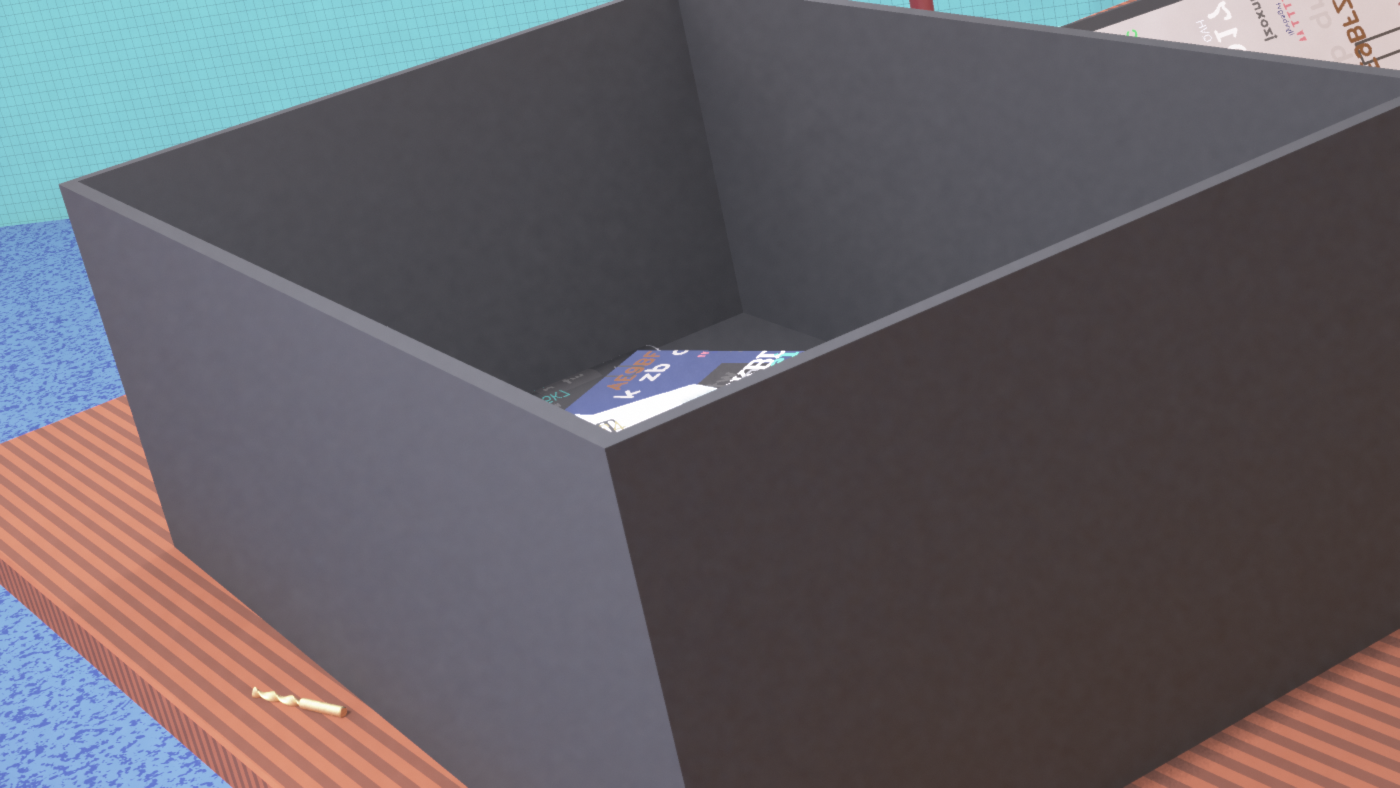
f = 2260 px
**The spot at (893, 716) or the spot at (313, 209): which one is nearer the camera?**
the spot at (893, 716)

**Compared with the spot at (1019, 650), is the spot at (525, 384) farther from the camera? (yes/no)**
yes

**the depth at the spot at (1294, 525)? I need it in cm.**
89.8 cm

